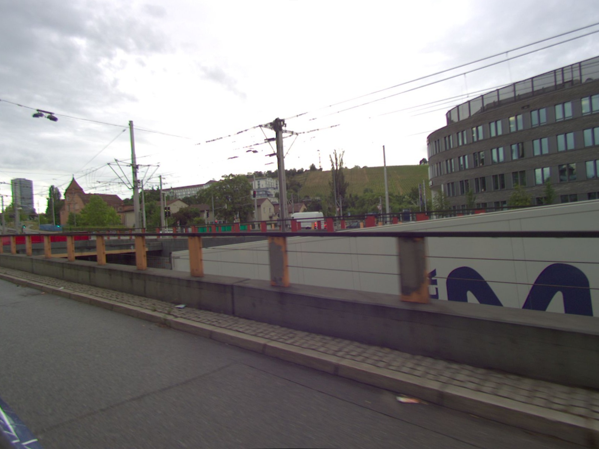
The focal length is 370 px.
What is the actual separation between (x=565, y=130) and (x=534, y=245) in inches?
2015

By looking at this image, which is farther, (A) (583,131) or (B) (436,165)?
(B) (436,165)

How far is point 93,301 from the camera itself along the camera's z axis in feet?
29.5

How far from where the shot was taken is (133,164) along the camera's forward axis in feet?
121

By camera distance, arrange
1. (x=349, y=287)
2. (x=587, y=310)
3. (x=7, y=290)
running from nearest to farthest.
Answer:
(x=587, y=310) → (x=349, y=287) → (x=7, y=290)

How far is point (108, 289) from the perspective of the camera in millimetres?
8400

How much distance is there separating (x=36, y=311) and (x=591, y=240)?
429 inches

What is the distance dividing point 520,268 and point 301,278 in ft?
11.8

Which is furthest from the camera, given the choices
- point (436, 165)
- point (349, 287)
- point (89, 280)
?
point (436, 165)

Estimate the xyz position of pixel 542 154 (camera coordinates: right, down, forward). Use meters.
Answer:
(30.62, -8.59, 47.32)

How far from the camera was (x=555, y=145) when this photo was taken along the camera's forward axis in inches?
1813

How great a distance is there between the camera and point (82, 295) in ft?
30.8

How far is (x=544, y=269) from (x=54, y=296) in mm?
11400

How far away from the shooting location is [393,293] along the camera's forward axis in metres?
5.75

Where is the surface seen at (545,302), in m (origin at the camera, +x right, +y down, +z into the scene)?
(2.96, 0.91, 4.53)

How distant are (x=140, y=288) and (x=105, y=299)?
144 centimetres

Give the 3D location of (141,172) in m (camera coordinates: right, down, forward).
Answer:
(-16.10, -5.14, 37.80)

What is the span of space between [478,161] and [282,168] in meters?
41.1

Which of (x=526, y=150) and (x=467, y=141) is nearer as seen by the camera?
(x=526, y=150)

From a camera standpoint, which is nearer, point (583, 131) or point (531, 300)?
point (531, 300)

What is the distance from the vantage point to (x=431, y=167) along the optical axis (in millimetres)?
64198

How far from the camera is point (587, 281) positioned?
427 cm

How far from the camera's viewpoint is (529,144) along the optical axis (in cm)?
4830
